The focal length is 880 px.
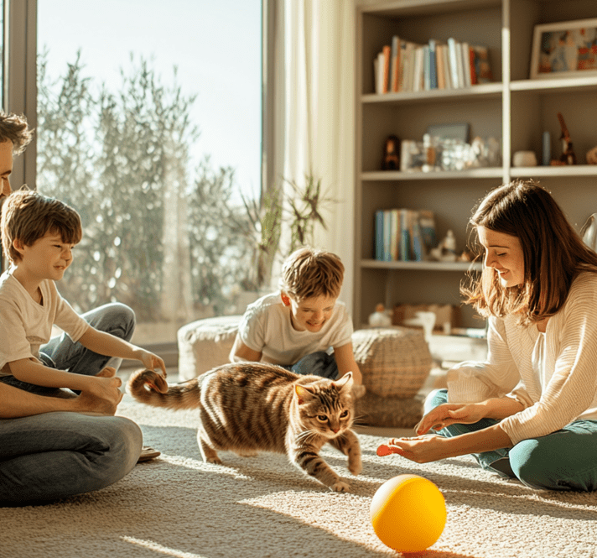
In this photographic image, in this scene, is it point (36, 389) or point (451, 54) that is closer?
point (36, 389)

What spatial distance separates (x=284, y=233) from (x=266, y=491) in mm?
3000

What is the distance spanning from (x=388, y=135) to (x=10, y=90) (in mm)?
2367

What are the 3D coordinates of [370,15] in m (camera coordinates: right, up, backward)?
(0.44, 1.60, -5.30)

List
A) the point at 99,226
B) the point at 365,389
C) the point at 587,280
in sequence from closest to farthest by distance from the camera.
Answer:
the point at 587,280 → the point at 365,389 → the point at 99,226

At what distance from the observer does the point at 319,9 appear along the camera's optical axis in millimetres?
5255

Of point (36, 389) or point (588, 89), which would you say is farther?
point (588, 89)

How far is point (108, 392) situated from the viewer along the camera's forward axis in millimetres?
2156

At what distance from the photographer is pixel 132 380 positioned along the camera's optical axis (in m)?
2.43

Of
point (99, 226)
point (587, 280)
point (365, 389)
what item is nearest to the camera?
point (587, 280)

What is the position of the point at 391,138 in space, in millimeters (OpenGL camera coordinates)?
(567, 857, -5349)

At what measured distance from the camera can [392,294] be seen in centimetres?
553

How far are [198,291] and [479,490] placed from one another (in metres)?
3.05

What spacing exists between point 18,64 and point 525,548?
3303 mm

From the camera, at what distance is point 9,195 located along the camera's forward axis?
2.32 metres

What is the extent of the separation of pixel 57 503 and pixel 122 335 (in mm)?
645

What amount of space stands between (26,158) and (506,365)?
267 cm

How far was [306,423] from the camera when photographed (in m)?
2.22

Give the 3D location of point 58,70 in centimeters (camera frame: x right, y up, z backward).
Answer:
(-119, 103, -432)

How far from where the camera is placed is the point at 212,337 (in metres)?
3.65

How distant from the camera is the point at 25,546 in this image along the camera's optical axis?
5.75 feet

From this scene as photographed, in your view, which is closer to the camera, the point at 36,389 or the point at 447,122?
the point at 36,389

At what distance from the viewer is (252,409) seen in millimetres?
2393
